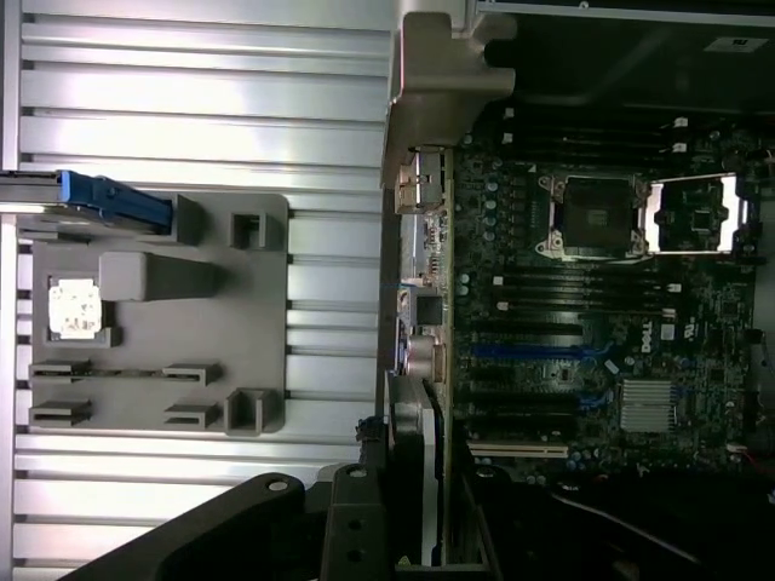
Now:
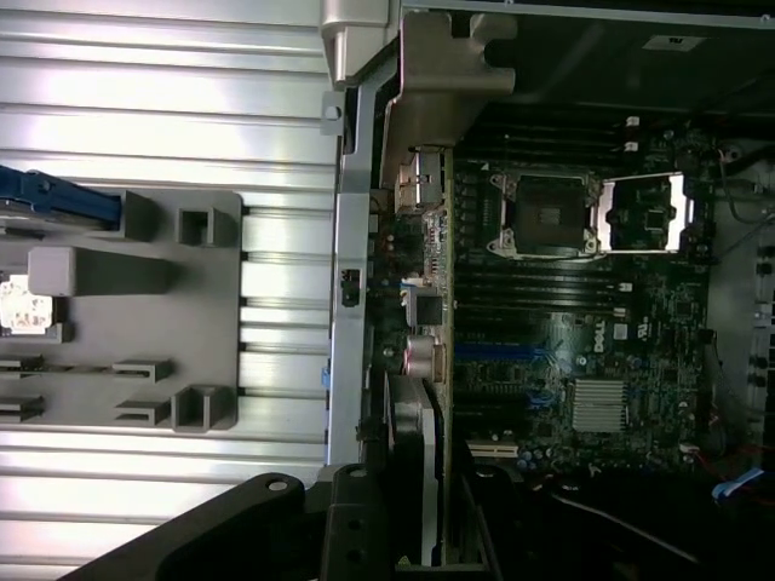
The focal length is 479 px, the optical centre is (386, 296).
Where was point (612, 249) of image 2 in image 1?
[660, 251]
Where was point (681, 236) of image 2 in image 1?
[733, 237]
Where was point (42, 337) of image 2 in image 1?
[91, 341]
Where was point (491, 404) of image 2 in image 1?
[539, 405]
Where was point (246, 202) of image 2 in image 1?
[292, 205]
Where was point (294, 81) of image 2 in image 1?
[340, 84]
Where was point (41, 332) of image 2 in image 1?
[90, 336]
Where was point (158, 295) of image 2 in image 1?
[205, 299]
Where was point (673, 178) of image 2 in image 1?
[726, 179]
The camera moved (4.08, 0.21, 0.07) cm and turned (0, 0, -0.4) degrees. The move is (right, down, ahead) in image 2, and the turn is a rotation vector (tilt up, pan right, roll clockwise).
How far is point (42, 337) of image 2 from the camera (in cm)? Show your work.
Same point in image 1: (91, 341)
Lens distortion: small
Corrected for the turn = (91, 341) rotated by (0, 0, 0.4) degrees = (91, 339)
Shift in x = 91 − 42 = 49 px
Pixels from centre = 91 − 386 = -295 px
Depth = (focal length × move right − pixels from centre × move ahead) / shift = (479 × 4.08 − (-295) × 0.07) / 49 = (1954.32 − (-20.65)) / 49 = 1974.97 / 49 = 40.3 cm
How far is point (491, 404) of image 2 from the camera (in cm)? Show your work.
Same point in image 1: (539, 405)
Lens distortion: small
Corrected for the turn = (539, 405) rotated by (0, 0, 0.4) degrees = (538, 406)
Shift in x = 538 − 491 = 47 px
Pixels from centre = 538 − 386 = 152 px
Depth = (focal length × move right − pixels from centre × move ahead) / shift = (479 × 4.08 − 152 × 0.07) / 47 = (1954.32 − 10.64) / 47 = 1943.68 / 47 = 41.4 cm
